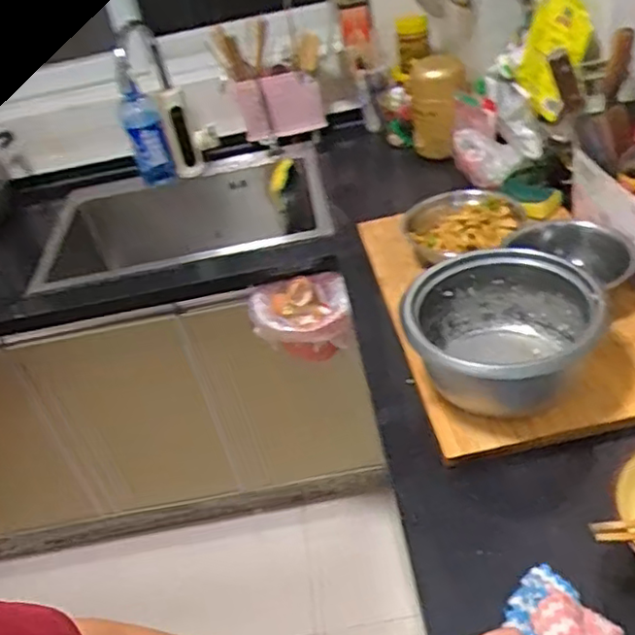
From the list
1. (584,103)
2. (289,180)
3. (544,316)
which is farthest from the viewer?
(289,180)

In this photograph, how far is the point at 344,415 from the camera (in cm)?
149.2

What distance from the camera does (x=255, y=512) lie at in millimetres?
1580

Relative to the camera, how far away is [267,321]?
1.11 meters

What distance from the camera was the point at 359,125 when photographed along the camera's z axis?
1.44 m

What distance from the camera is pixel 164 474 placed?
5.064 ft

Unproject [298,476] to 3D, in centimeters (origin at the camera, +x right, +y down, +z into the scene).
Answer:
(-4.4, 36.7, 151.4)

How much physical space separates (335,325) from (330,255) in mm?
121

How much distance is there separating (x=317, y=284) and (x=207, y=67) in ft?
2.02

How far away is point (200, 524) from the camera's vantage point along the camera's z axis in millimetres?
1603

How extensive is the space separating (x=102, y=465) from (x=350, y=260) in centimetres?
83.6

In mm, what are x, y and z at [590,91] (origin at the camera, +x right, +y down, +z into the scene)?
(414, -342, 992)

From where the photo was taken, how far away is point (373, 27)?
1.52m

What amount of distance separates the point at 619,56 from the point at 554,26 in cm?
13.0

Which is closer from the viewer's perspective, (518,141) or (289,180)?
(518,141)

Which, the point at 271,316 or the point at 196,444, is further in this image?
the point at 196,444

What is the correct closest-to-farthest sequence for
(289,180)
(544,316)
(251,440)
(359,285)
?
1. (544,316)
2. (359,285)
3. (289,180)
4. (251,440)

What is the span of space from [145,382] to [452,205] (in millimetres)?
848

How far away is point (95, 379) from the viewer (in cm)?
151.0

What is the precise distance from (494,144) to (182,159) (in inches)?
26.73

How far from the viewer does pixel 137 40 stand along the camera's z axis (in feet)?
4.56

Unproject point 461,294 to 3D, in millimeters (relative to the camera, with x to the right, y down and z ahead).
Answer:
(186, -29, 845)
